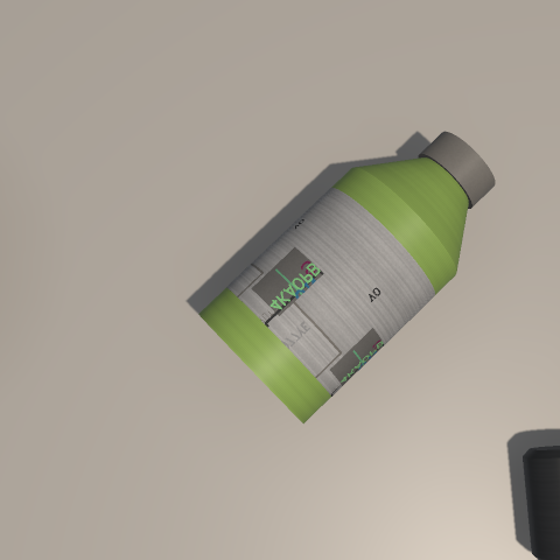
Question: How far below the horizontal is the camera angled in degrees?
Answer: 83

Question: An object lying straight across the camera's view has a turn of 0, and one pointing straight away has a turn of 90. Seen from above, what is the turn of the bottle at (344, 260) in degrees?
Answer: 44

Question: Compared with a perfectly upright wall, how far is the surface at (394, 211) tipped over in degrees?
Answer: 84

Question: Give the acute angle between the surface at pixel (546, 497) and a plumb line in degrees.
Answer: 44

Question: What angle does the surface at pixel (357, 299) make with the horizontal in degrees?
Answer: 21

